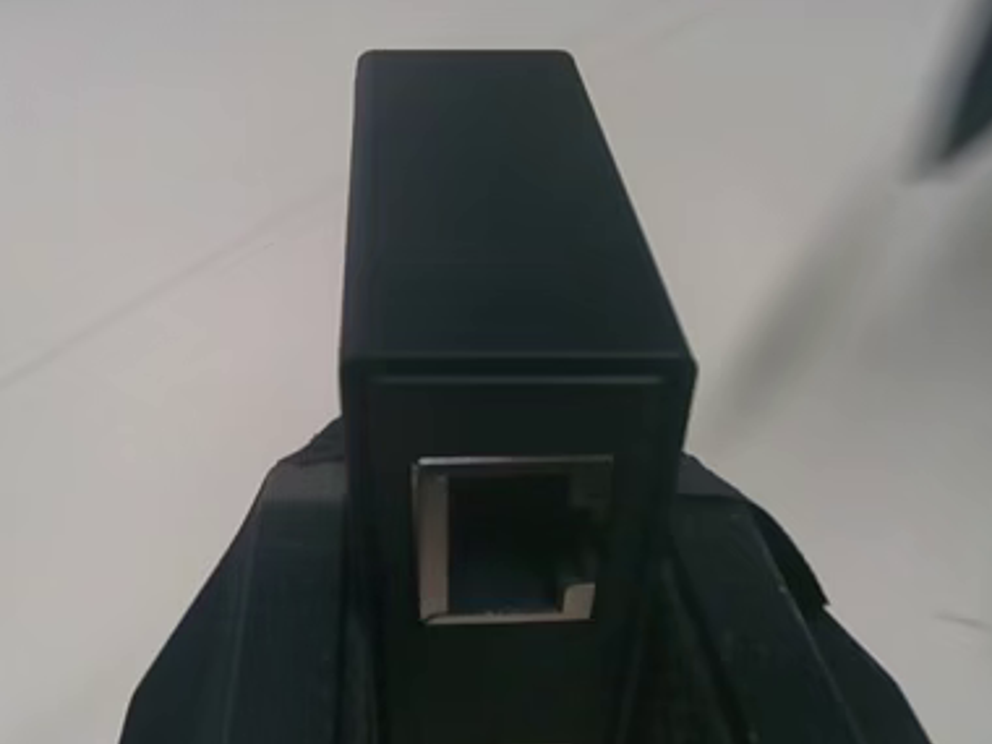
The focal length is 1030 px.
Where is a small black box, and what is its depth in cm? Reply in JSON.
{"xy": [518, 366], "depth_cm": 6.1}
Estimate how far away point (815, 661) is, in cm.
6.3
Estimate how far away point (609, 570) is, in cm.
6.7
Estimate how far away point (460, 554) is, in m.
0.067
